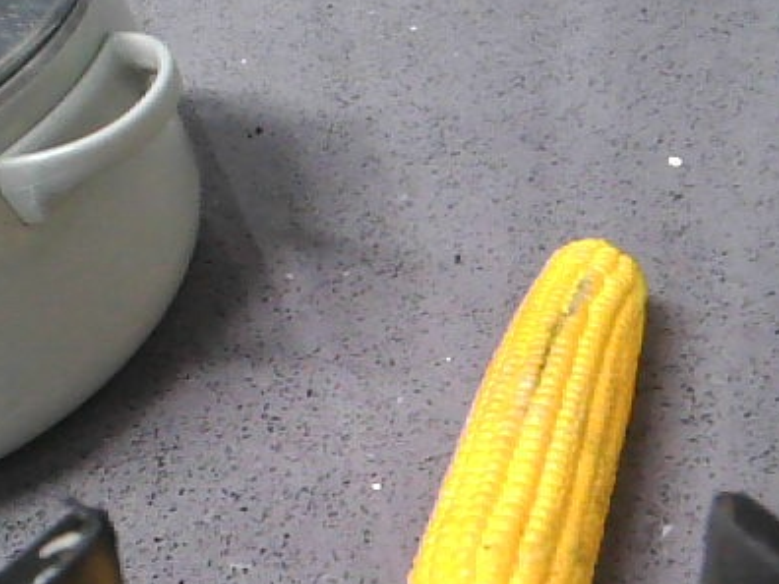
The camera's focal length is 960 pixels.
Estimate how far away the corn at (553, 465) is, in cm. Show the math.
Real size: about 4.8 cm
Edge pixels: (462, 432), (614, 488)
Apparent size = sqrt((614 - 462)^2 + (488 - 432)^2) = 162 px
Distance from the camera = focal length * real size / apparent size = 960 * 4.8 / 162 = 28.4 cm
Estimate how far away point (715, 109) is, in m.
0.45
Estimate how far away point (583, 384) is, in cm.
29.4
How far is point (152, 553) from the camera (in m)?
0.33
